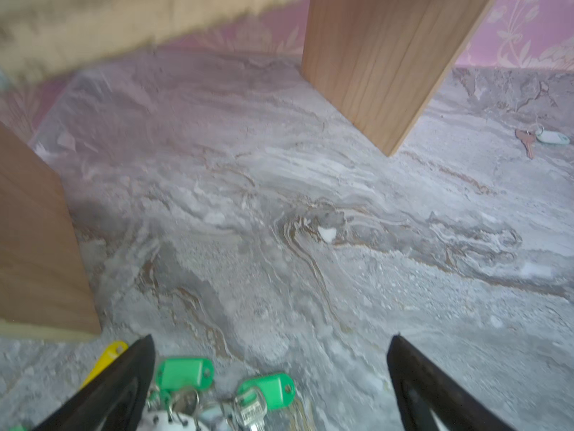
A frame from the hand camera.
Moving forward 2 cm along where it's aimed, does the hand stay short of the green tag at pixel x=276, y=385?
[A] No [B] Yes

[B] Yes

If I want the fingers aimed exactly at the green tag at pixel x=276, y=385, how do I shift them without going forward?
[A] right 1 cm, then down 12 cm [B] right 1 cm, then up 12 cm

[A] right 1 cm, then down 12 cm

